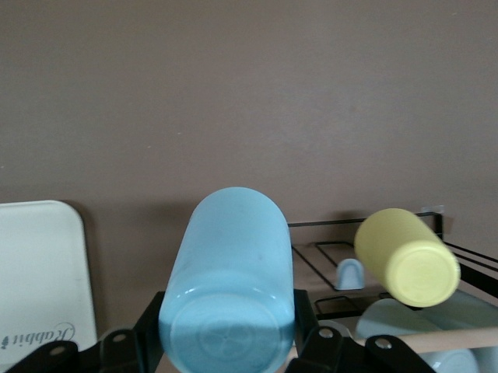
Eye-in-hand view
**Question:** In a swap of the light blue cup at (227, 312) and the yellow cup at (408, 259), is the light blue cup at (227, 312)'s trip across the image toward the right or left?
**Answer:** Right.

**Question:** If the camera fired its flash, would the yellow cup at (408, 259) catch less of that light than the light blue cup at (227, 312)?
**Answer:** Yes.

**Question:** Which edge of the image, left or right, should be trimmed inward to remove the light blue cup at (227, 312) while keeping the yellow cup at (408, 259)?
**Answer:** Left.

